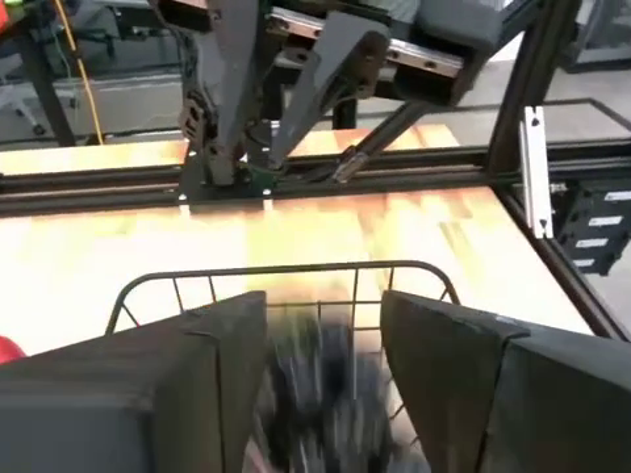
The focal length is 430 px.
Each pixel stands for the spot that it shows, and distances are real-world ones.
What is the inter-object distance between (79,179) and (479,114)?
228.8cm

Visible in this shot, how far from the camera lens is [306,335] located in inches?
15.53

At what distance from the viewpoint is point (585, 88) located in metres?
2.79

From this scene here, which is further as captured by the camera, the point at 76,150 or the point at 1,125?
the point at 1,125

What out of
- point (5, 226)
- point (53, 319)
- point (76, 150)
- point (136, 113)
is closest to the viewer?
point (53, 319)

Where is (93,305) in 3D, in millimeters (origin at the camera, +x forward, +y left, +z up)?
(424, 230, -71)

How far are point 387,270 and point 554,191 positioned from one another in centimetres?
32.0

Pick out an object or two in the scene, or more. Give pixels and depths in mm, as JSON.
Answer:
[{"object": "blurred grapes", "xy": [317, 381], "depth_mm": 356}]

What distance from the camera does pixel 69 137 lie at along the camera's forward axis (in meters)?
1.93

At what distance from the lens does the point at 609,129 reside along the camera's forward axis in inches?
94.18

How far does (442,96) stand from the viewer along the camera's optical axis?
241mm

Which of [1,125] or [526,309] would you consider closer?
[526,309]

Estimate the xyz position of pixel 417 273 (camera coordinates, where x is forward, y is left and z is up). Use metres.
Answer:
(0.467, -0.109, -0.040)

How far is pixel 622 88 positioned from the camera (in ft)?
9.15

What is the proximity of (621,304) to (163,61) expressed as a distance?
293.9 centimetres

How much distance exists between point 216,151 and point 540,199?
389 mm

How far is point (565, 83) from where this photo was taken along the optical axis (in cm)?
287.4

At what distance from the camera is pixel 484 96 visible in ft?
8.51
